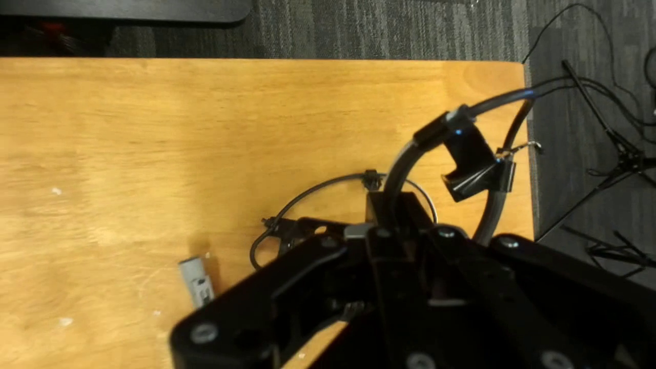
Distance from pixel <415, 328> to pixel <568, 149> (inches)?
65.4 inches.
depth of pixel <310, 150>
I need it in inches.
14.3 inches.
How far off is pixel <629, 209> from whoever took this picture (inches)?
61.3 inches.
the depth at pixel <176, 221> (inches)?
12.7 inches.
In this photo, does pixel <568, 149> lie less than 43 inches from the point the shot was taken from?
No.
depth of pixel <159, 72>
I need it in inches.
12.6 inches.
Can you measure pixel <310, 150> to pixel <176, 221> (inches)?
5.4 inches.
I want the one farther from the camera, pixel <590, 255> or pixel <415, 328>.
Pixel <590, 255>.
